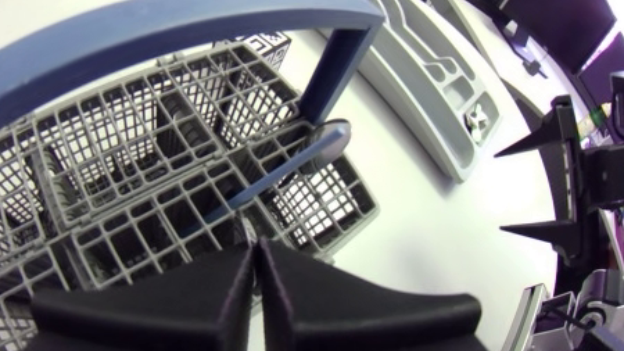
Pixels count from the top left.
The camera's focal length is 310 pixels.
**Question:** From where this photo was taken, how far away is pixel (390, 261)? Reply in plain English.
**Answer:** It's roughly 31.8 centimetres from the lens.

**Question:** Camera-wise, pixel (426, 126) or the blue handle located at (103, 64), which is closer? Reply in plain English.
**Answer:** The blue handle located at (103, 64) is nearer.

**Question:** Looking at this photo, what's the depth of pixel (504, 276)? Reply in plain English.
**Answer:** I'd estimate 39.2 centimetres.

